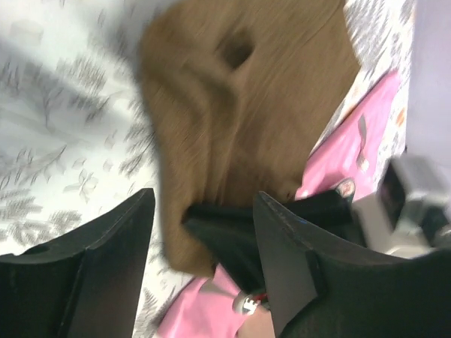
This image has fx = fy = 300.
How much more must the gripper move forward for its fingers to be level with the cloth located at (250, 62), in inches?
3.8
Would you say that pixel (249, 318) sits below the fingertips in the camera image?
yes
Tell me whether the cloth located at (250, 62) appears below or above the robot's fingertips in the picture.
above
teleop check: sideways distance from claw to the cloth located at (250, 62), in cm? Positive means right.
+3.1
